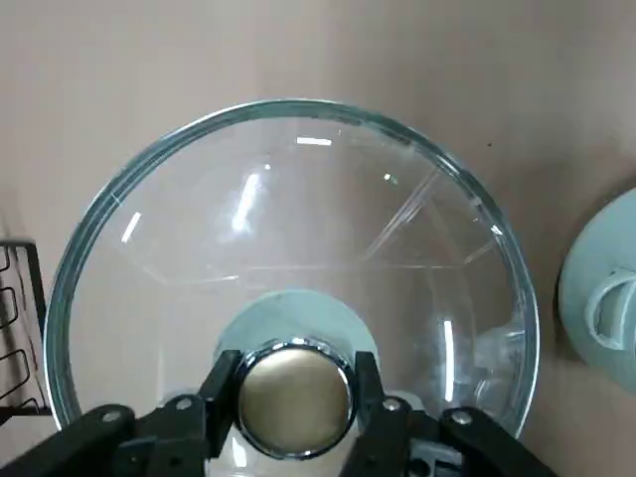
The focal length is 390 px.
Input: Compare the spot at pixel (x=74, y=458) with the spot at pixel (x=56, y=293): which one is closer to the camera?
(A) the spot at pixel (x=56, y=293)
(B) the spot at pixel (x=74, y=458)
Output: B
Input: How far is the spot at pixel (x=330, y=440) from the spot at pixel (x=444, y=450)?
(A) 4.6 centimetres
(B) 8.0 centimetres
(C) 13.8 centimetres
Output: A
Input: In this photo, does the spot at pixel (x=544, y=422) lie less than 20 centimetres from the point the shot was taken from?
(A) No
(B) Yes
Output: A
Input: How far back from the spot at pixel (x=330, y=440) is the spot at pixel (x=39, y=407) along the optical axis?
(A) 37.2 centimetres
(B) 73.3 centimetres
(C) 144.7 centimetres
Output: A
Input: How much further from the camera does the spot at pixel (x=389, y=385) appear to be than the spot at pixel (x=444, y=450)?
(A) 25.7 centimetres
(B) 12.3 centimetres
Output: A
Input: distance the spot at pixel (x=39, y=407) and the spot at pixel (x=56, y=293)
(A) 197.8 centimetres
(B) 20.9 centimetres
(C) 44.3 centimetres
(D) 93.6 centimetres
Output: C
